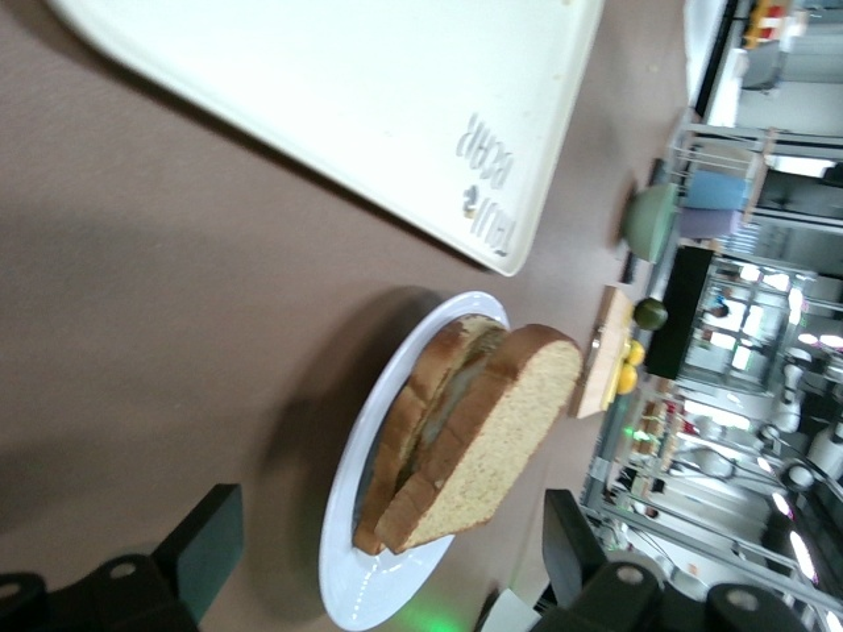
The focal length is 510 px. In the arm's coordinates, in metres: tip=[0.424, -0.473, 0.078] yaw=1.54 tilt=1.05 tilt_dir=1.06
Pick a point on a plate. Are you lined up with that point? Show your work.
Plate: at (345, 553)
Spot straight below the gripper: (216, 421)
Error right in the image ≈ 0.036 m
Error up in the image ≈ -0.105 m
Image right, in the arm's axes = (cos(yaw), sin(yaw)) = (cos(1.54), sin(1.54)) = (0.031, 1.000)
Image up, in the arm's axes = (-sin(yaw), cos(yaw)) = (-1.000, 0.031)
Move = error right · image right + error up · image up = 0.036 · (0.031, 1.000) + (-0.105) · (-1.000, 0.031) = (0.106, 0.033) m
Goal = tip + move = (0.424, -0.473) + (0.106, 0.033) = (0.530, -0.440) m
Length of the move = √(0.106² + 0.033²) = 0.111 m
Lined up (within 0.02 m)? 0.111 ≥ 0.02, so no
